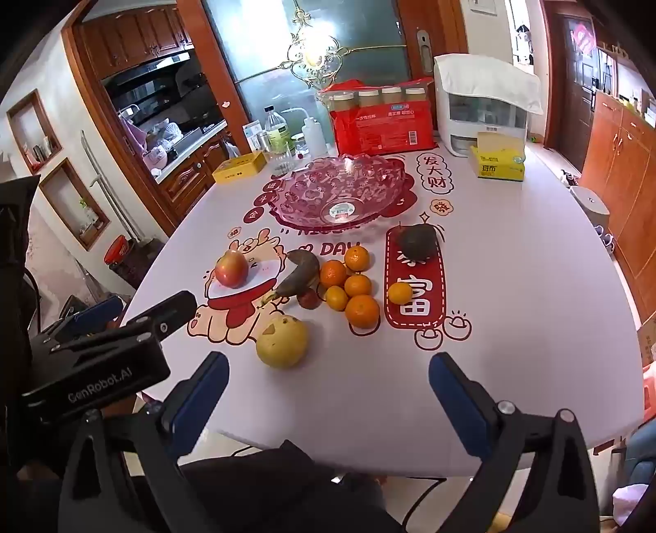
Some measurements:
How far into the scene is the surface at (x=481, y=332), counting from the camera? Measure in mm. 294mm
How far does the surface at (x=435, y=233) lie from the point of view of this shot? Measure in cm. 37.3cm
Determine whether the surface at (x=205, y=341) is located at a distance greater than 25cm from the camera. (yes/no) yes
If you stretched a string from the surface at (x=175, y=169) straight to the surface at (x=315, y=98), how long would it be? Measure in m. 1.186m
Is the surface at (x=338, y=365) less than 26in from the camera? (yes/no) yes
